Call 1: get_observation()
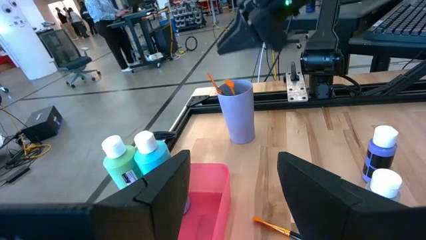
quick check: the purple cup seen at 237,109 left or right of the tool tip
Right, judging by the image.

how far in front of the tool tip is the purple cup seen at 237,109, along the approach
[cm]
Approximately 32.8 cm.

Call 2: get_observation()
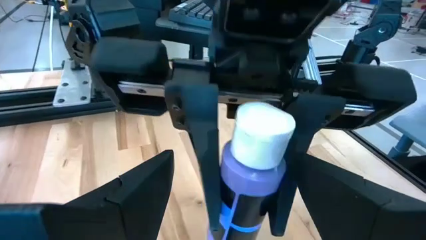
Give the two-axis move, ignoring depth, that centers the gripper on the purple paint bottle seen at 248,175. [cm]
Slide 0.5 cm to the right and 0.1 cm down.

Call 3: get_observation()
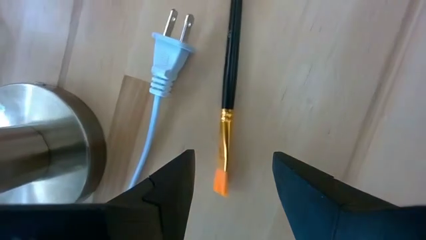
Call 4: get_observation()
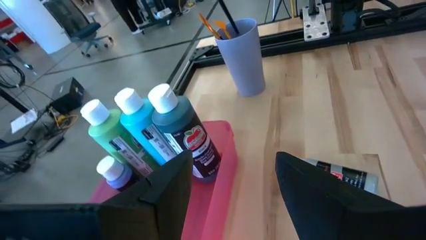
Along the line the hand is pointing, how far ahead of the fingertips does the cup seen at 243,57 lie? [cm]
Approx. 29.3 cm.

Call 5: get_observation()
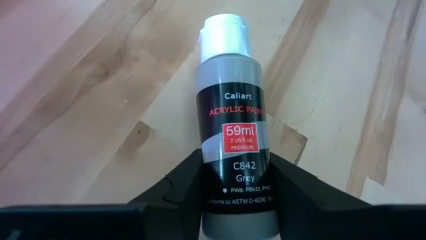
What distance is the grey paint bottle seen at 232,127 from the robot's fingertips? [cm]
About 2.9 cm.

